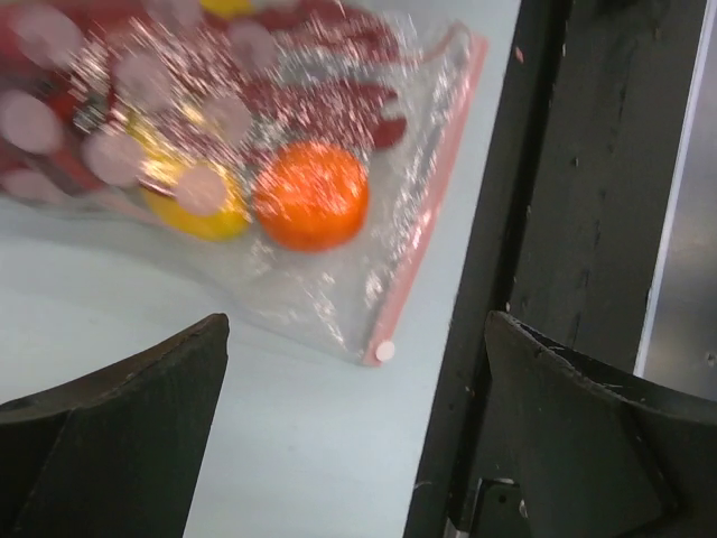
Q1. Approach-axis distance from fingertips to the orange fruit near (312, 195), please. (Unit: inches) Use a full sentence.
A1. In the gripper's forward direction, the gap from the tips to the orange fruit near (312, 195) measures 4.9in.

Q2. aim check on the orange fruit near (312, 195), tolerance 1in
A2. nope

